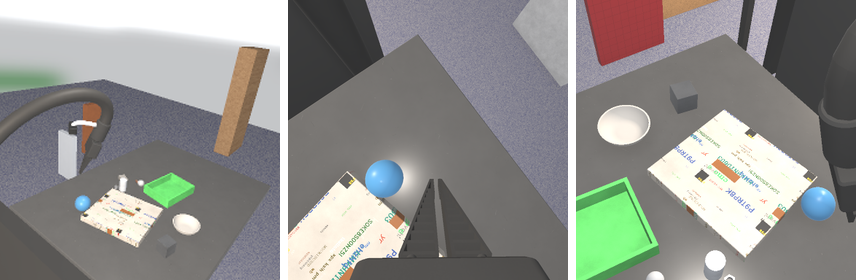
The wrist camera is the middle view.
Query: For my depth test, please say which of the box near column 337, row 236 and the point at column 309, row 33 is the farther object.
Result: the point at column 309, row 33
Query: Which of the point at column 533, row 151 or the ball near column 383, row 178 is the shorter distance from the camera?
Result: the ball near column 383, row 178
Query: How much farther into the scene does the point at column 510, row 67 lie than the point at column 561, row 26? A rough figure will do.
Result: 24 cm
